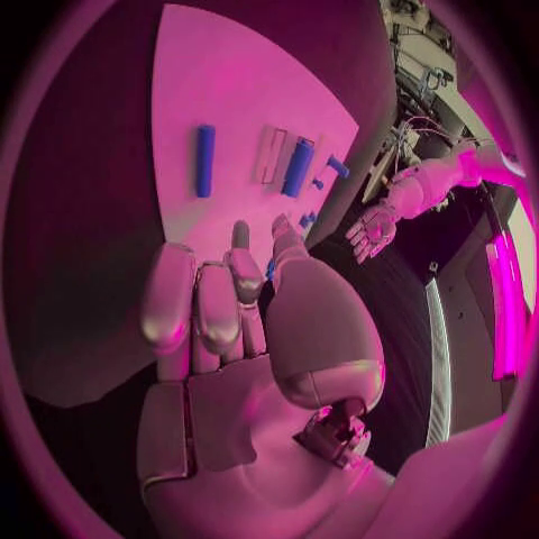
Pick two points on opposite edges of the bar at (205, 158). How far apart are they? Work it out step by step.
True size ≈ 4.8 cm
Opposite edges: (204, 197), (206, 125)
Size in the image = √((206 − 204)² + (197 − 125)²) = 72 px
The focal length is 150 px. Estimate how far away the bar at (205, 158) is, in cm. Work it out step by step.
Distance = focal length × true size ÷ size in the image = 150 × 4.8 ÷ 72 = 10.0 cm
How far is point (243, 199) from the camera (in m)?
0.177
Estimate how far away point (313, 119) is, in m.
0.163
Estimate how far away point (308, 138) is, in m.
0.181
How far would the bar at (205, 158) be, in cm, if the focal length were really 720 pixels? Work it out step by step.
Distance = focal length × true size ÷ size in the image = 720 × 4.8 ÷ 72 = 48.0 cm
